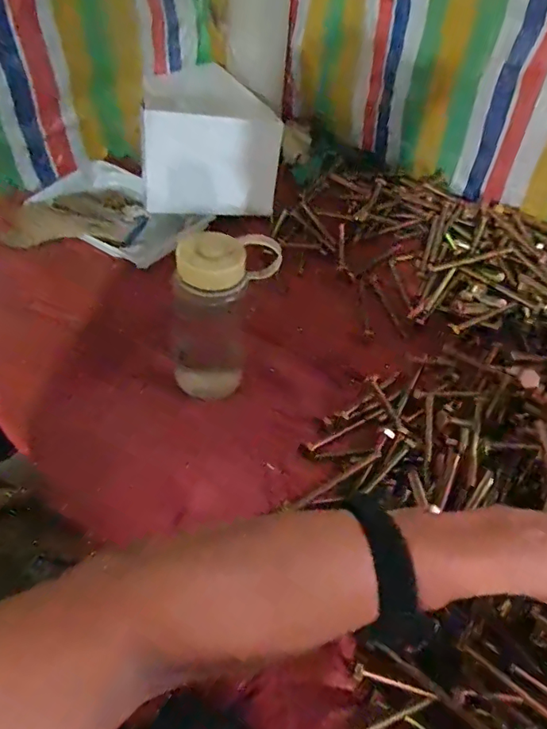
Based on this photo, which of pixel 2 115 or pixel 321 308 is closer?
pixel 321 308

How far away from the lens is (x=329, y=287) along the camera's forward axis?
1.918ft

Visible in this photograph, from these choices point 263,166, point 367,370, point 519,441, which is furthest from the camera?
point 263,166

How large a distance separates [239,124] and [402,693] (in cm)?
61.3

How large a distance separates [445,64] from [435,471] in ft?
1.694

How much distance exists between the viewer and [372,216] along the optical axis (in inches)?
26.17

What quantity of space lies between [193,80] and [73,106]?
0.671ft

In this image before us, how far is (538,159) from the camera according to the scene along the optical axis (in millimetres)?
565

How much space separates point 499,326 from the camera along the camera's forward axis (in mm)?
534

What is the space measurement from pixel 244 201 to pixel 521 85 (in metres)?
0.367

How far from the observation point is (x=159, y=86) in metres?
0.769

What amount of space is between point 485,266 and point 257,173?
0.327m

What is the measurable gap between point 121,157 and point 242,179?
11.62 inches

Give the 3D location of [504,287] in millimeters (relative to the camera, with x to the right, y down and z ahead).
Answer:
(279, -93, 563)

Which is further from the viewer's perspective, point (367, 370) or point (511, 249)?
point (511, 249)

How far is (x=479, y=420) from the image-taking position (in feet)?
1.482

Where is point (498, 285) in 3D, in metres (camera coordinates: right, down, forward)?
(0.271, -0.094, 0.559)

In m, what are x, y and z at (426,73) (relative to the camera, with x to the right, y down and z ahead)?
(0.207, -0.392, 0.624)

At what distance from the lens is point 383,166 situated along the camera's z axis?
73.4 centimetres

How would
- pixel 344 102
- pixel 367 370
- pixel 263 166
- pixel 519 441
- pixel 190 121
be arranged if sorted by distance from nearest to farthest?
pixel 519 441
pixel 367 370
pixel 190 121
pixel 263 166
pixel 344 102

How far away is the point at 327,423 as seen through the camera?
0.483 meters

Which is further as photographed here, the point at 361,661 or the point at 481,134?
the point at 481,134

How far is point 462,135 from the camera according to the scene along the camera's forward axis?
0.628 metres
